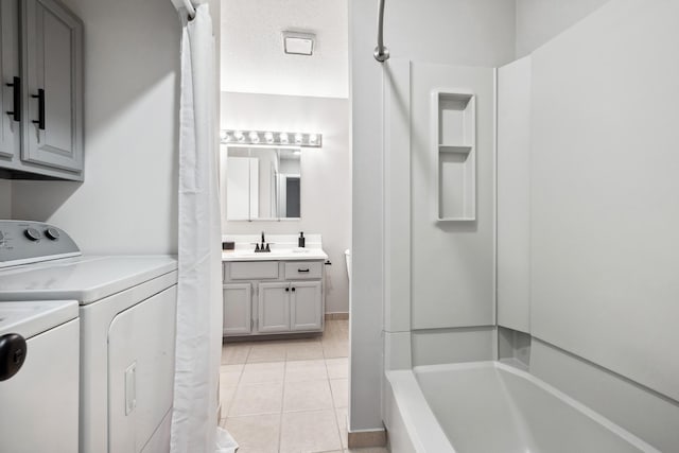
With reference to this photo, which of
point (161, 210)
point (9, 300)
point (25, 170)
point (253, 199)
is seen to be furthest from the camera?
point (253, 199)

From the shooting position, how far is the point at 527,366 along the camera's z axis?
1463 millimetres

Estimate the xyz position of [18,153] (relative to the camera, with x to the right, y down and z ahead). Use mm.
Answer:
(-1165, -266, 1042)

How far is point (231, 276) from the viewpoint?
2.67 m

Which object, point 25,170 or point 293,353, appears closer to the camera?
point 25,170

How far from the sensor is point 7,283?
77 centimetres

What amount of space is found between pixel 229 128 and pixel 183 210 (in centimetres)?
232

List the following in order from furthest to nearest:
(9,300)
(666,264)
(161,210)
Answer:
(161,210), (666,264), (9,300)

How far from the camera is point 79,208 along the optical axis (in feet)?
4.40

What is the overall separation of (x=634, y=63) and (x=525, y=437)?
5.05 feet

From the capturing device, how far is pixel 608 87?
3.39ft

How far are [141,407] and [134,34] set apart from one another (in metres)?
1.61

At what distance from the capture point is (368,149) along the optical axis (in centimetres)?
144

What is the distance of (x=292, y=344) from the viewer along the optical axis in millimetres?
2779

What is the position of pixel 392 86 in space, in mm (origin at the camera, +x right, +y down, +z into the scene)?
(256, -683, 1401)

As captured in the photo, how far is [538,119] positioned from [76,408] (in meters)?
1.90

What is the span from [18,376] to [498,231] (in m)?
1.72

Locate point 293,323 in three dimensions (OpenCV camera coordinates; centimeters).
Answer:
(-45, 93, 277)

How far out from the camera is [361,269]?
4.75 feet

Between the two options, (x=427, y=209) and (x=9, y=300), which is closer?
(x=9, y=300)

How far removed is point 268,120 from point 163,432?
9.66 feet

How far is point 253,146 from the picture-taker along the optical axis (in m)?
3.21
